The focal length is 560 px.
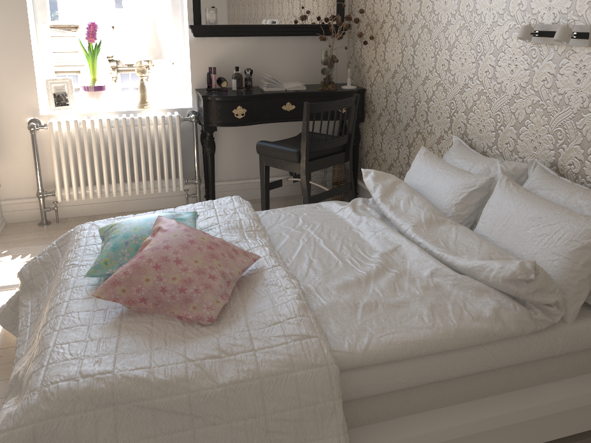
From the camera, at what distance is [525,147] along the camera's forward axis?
7.44 ft

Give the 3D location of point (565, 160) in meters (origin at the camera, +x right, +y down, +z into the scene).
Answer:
(1.01, -0.23, 2.06)

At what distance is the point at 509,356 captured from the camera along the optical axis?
1604mm

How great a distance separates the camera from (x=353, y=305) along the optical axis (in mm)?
1652

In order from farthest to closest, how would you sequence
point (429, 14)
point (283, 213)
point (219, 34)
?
1. point (219, 34)
2. point (429, 14)
3. point (283, 213)

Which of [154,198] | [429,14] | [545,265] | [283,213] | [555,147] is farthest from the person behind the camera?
[154,198]

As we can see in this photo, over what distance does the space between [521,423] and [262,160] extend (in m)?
2.07

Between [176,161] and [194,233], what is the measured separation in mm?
2281

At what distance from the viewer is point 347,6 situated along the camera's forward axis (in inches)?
151

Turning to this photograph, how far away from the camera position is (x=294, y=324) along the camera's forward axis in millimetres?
1460

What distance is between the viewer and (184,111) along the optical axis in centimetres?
377

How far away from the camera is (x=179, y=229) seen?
171 centimetres

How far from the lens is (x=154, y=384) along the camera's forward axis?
131cm

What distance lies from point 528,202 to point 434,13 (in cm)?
136

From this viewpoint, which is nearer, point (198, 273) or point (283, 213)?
point (198, 273)

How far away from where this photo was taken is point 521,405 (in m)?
1.57

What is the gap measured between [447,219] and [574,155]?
514mm

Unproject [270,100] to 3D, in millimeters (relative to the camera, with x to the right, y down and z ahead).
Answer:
(-157, -772, 3526)

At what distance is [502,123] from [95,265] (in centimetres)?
173

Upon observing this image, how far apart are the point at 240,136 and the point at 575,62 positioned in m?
2.43

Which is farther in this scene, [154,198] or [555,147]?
[154,198]

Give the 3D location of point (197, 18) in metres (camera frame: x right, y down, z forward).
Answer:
(-0.64, -1.32, 3.57)

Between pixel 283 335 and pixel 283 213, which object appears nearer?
pixel 283 335
